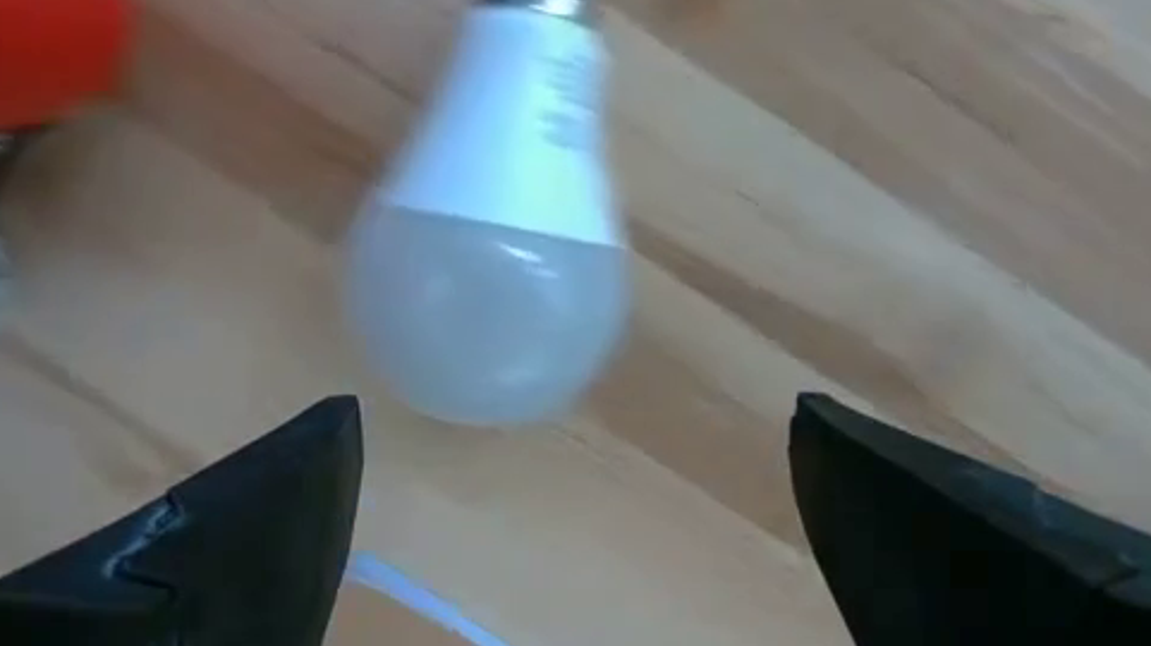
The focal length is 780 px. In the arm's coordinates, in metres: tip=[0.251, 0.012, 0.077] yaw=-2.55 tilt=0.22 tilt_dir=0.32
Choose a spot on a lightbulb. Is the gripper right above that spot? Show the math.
Lightbulb: pixel (496, 233)
Going straight down, the gripper lands at: (610, 319)
Offset right in the picture ≈ -0.022 m
Offset up in the picture ≈ 0.018 m
Picture right, in the arm's axes = (cos(yaw), sin(yaw)) = (cos(-2.55), sin(-2.55)) = (-0.830, -0.558)
Picture up, in the arm's axes = (-sin(yaw), cos(yaw)) = (0.558, -0.830)
Move = offset right × picture right + offset up × picture up = -0.022 × (-0.830, -0.558) + 0.018 × (0.558, -0.830) = (0.028, -0.003) m
Target = tip + move = (0.251, 0.012) + (0.028, -0.003) = (0.279, 0.009) m
Distance to move = √(0.028² + (-0.003)²) = 0.028 m
Lined up (within 0.02 m)? 0.028 ≥ 0.02, so no
